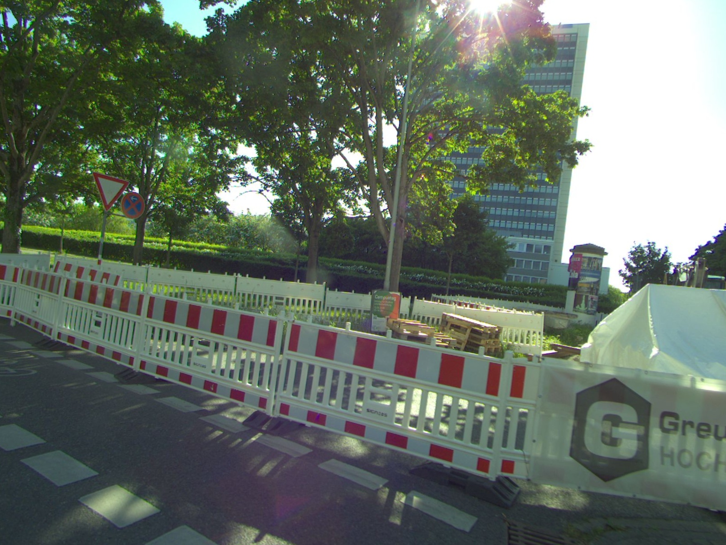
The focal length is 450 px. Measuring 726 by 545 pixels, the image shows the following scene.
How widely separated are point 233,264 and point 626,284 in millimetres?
35691

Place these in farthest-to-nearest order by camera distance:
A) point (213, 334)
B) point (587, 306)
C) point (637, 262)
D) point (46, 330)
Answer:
point (637, 262) > point (587, 306) > point (46, 330) > point (213, 334)

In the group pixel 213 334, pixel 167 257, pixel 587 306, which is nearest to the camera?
pixel 213 334

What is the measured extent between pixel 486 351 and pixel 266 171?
12060 millimetres

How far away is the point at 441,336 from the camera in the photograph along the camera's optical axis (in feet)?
31.4

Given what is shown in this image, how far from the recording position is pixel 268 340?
4433 millimetres

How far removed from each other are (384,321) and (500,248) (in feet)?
119

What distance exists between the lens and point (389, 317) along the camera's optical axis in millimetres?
9816

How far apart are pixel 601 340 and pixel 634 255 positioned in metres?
35.2

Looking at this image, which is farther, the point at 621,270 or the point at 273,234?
the point at 273,234

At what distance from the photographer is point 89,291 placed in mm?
6229

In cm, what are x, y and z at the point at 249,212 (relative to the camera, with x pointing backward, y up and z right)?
(-5654, 722, -1422)

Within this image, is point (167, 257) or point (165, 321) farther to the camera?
point (167, 257)

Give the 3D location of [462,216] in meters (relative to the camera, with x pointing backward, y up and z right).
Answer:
(-25.21, 3.04, 5.63)

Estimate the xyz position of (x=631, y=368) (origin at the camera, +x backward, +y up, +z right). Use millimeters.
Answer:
(-10538, -2205, 6413)

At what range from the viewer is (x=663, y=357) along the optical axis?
9.57m

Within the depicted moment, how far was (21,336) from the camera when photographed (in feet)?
24.2

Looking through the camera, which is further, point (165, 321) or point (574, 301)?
point (574, 301)

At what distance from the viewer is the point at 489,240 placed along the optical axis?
46.8m

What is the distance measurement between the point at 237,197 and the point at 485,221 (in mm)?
13886

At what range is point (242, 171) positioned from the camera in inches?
749

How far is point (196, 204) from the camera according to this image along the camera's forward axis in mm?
27671

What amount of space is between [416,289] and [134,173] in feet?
63.7
